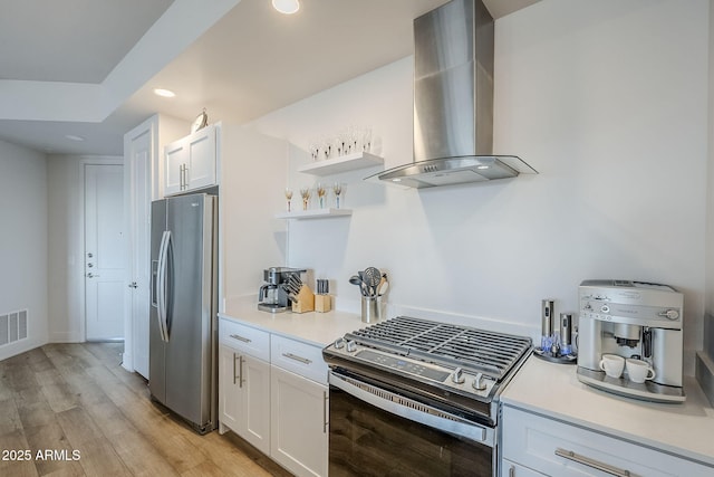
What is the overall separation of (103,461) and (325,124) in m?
2.72

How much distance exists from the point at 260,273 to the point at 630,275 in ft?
7.68

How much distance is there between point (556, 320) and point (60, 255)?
5896mm

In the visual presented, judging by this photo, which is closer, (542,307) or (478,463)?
(478,463)

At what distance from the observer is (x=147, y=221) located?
3.27 metres

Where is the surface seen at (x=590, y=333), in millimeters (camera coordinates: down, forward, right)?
(346, 1204, 854)

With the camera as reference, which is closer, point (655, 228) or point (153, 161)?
point (655, 228)

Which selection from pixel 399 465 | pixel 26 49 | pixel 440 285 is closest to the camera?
pixel 399 465

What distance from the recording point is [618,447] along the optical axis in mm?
926

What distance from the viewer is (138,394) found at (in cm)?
301

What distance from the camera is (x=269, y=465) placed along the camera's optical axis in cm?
207

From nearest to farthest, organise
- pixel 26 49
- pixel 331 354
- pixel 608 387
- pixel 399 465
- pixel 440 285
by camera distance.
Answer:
pixel 608 387 < pixel 399 465 < pixel 331 354 < pixel 440 285 < pixel 26 49

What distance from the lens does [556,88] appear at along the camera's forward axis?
1595 mm

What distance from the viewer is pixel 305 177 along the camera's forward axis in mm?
2732

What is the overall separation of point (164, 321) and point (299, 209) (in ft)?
4.54

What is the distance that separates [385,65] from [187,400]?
2760 millimetres

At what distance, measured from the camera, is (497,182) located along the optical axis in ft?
5.76

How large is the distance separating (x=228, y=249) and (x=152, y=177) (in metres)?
1.33

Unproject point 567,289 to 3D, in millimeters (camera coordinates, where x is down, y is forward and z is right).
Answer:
(242, 1557, 993)

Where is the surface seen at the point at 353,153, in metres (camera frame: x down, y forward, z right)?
(-0.56, 2.20, -0.03)

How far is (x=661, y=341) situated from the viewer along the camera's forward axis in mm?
1078

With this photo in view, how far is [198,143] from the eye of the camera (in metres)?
2.62

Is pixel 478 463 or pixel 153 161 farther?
pixel 153 161
